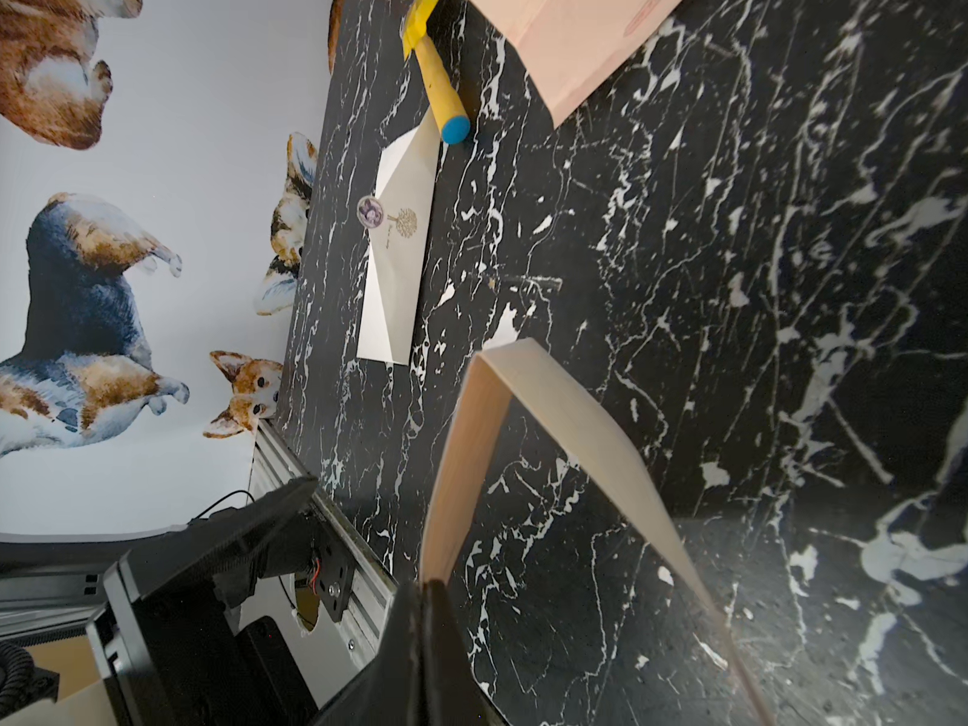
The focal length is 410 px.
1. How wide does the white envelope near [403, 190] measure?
approx. 5.3 centimeters
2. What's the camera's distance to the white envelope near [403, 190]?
approx. 36.4 centimeters
